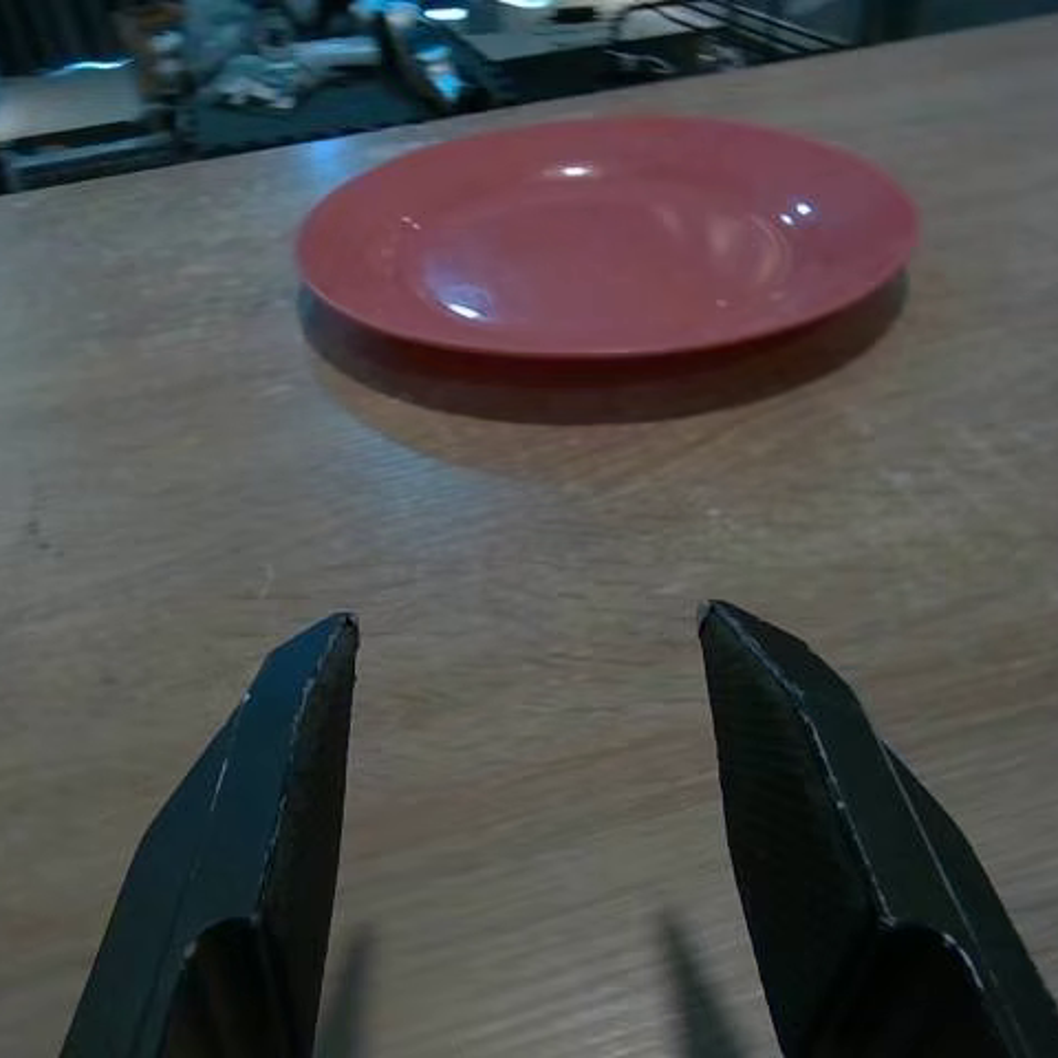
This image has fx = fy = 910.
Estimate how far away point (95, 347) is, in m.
0.316
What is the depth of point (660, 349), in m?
0.243
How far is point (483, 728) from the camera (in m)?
0.172
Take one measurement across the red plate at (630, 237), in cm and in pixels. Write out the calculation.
Actual span ≈ 20.6 cm
Edges: (298, 248), (915, 228)
Apparent span = √((915 - 298)² + (248 - 228)²) = 617 px
